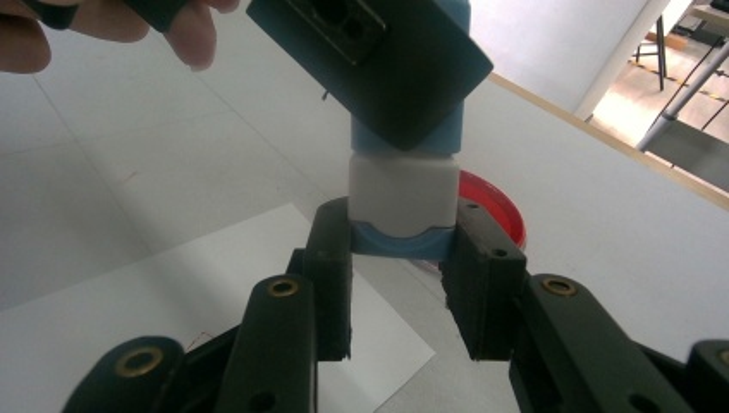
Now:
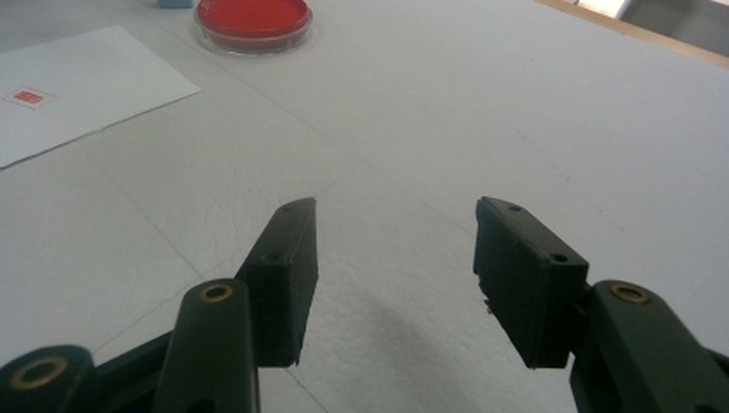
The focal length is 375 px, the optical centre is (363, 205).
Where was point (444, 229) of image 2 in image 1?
out of view
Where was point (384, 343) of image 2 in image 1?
out of view
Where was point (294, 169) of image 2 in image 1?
out of view
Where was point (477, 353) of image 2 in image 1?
out of view
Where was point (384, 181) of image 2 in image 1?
out of view
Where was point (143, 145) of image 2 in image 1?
out of view
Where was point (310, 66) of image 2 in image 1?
hidden
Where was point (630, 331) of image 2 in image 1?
on the gripper
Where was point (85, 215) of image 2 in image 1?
out of view
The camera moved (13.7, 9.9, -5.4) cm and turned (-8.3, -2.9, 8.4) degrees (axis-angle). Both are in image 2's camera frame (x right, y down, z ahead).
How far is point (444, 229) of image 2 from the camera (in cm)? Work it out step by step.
Same point in image 1: out of view, so can't triangulate
Depth by eye ≈ 16.5 cm
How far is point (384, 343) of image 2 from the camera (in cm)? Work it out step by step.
Same point in image 1: out of view, so can't triangulate
Depth by eye ≈ 12.9 cm
